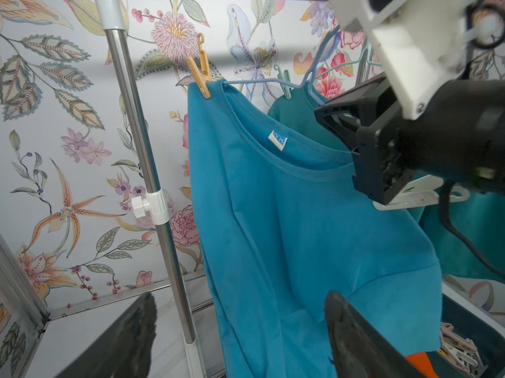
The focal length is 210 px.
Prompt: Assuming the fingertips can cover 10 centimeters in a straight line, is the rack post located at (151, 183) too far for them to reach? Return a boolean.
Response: True

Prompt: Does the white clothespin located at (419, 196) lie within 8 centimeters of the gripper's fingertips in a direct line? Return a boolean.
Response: False

